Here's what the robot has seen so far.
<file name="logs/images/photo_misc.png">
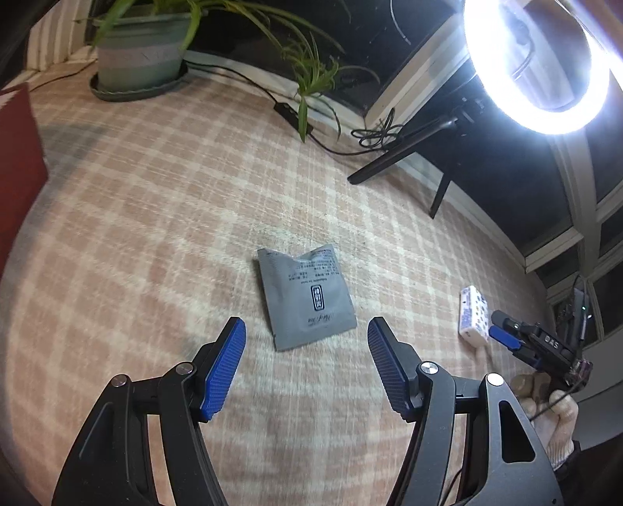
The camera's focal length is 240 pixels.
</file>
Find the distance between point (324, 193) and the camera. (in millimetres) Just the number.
250
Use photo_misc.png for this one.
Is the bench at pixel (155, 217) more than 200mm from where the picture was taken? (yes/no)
No.
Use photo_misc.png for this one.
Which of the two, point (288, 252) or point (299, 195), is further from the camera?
point (299, 195)
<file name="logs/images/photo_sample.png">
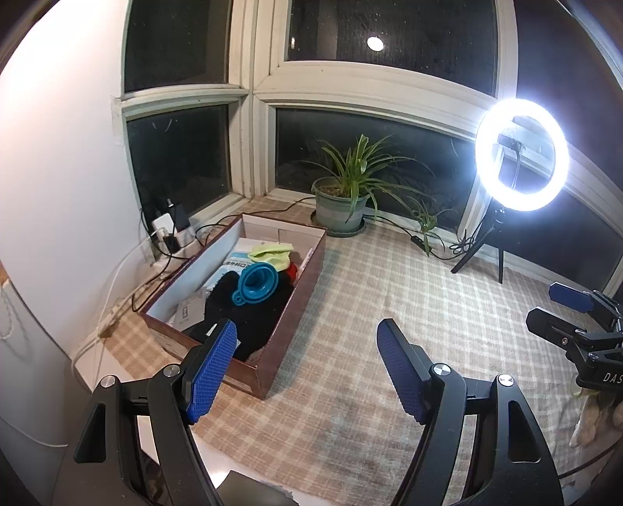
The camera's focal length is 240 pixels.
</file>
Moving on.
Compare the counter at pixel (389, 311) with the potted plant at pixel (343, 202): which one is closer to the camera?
counter
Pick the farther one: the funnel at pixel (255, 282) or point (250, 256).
point (250, 256)
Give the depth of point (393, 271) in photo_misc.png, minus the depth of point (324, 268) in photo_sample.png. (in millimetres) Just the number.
-272
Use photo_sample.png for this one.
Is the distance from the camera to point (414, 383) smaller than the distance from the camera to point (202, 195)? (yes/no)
Yes.
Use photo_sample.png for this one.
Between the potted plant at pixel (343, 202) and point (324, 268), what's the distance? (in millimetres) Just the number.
164
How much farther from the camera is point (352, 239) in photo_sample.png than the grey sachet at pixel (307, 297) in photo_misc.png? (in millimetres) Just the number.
443
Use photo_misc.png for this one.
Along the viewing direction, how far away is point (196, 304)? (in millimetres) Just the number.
142
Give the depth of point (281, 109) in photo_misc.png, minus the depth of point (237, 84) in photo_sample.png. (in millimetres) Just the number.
-251
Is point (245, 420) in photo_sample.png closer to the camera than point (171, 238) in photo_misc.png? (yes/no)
No.
